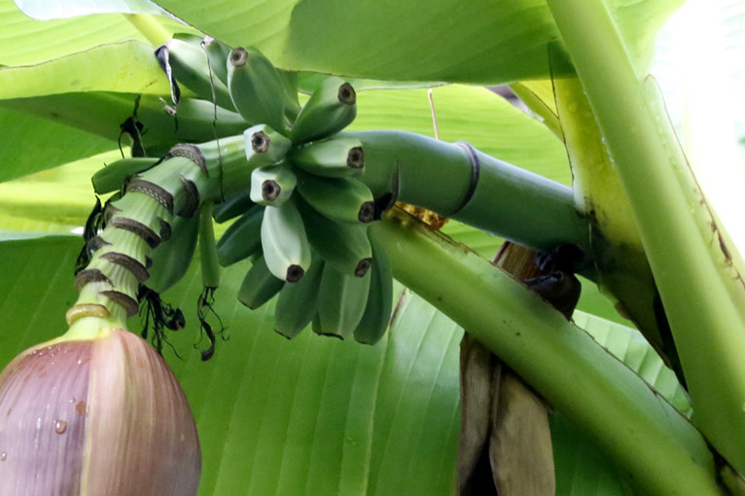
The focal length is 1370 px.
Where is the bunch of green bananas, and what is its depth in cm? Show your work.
Location: (263, 209)
Endpoints: (137, 117), (390, 288)
Span in pixels = √((390 − 137)² + (288 − 117)²) = 305 px
True span ≈ 17.3 cm
Distance from the camera = focal length × true span ÷ span in pixels = 1370 × 17.3 ÷ 305 = 77.7 cm
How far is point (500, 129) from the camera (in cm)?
112.4
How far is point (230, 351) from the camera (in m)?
0.936
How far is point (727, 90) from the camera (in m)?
0.980
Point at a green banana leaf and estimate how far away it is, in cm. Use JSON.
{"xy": [9, 301], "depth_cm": 90.5}
